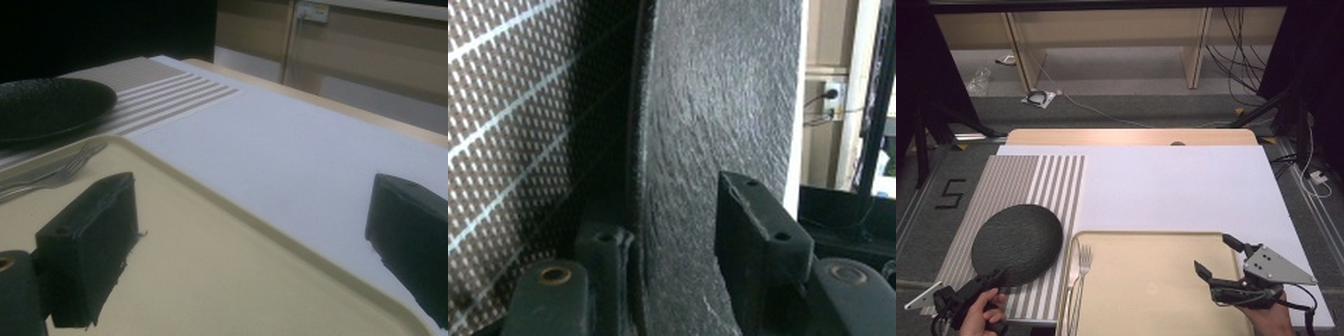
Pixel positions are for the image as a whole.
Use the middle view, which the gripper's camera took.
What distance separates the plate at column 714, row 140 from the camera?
Looks like 17.2 cm.
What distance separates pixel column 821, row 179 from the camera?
Looks like 212.2 cm.
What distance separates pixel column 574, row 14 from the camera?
Looks like 8.8 cm.
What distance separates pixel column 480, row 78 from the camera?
Looks like 6.7 cm.
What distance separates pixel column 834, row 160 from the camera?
Looks like 203.0 cm.
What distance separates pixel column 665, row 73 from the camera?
Looks like 10.8 cm.
